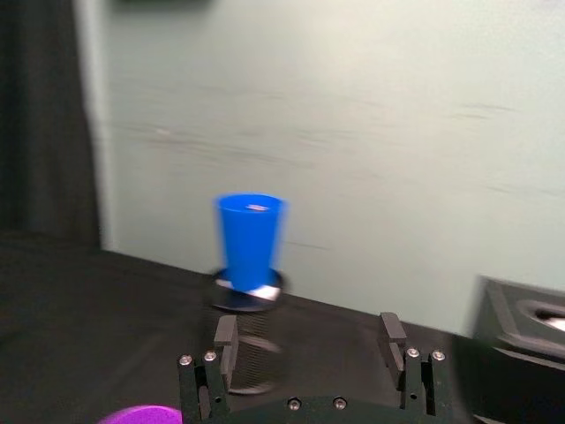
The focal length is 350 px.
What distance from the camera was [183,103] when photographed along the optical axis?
0.812 m

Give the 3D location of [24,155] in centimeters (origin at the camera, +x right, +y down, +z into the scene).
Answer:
(-58.3, -12.8, 78.0)

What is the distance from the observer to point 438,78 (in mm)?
626

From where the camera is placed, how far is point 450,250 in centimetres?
70.1

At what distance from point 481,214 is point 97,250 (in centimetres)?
71.5

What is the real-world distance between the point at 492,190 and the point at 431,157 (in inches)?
4.95

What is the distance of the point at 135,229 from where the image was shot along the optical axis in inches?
38.05

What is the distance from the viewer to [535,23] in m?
0.562

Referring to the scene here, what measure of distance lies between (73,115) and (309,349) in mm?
785

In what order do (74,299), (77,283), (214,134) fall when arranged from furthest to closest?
(214,134)
(77,283)
(74,299)

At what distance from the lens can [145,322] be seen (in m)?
0.430

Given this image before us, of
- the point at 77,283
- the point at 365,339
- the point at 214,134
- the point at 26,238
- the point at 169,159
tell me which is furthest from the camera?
the point at 169,159

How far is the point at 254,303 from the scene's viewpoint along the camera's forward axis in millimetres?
311

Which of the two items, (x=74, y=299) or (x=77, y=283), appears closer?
(x=74, y=299)

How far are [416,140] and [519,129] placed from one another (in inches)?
6.73

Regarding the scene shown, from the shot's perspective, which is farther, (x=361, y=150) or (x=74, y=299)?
(x=361, y=150)

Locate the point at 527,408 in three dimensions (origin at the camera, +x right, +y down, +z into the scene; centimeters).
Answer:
(20.5, 16.4, 28.8)

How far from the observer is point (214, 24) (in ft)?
2.415

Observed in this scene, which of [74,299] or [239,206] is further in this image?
[74,299]

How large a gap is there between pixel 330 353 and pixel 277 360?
81 mm

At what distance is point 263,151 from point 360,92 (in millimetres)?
240

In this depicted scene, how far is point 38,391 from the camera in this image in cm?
32.1

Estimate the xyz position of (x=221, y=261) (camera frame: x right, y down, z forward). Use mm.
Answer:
(-156, 125, 899)
